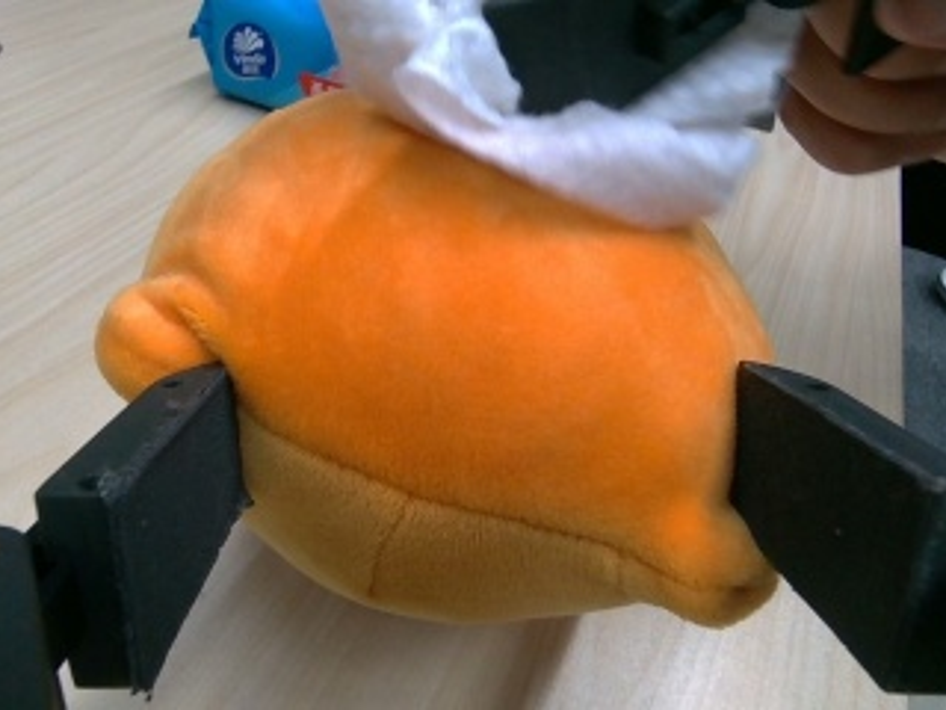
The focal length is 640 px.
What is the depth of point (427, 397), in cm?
8.3
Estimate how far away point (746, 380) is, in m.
0.090
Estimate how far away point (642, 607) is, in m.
0.173
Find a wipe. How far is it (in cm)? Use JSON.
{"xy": [569, 134], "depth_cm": 8.9}
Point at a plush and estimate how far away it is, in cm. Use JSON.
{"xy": [450, 323], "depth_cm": 8.1}
